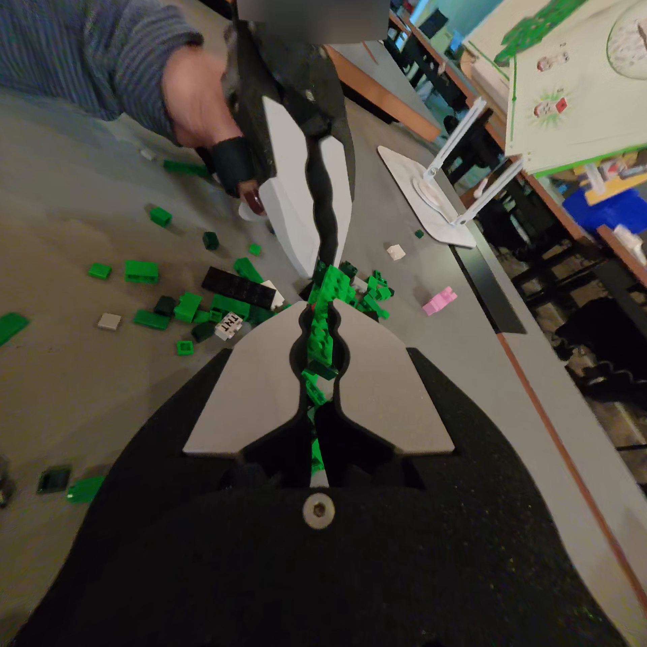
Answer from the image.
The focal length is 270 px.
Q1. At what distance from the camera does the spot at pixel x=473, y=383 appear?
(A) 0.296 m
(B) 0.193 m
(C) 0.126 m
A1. A

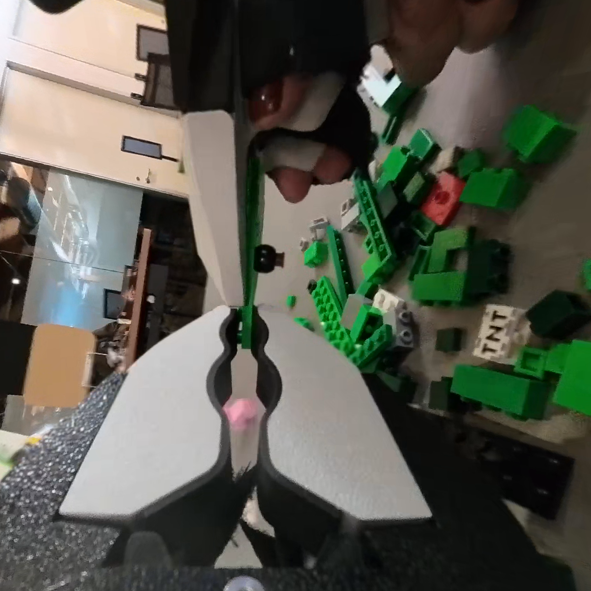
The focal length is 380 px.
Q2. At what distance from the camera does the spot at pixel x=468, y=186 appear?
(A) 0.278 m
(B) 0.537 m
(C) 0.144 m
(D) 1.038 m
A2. C

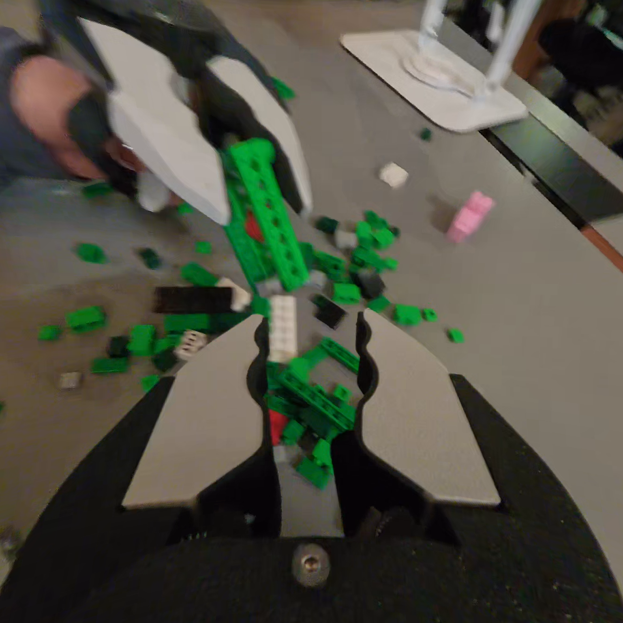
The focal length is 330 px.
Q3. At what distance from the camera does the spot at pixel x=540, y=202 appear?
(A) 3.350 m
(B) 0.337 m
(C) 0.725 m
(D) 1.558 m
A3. B

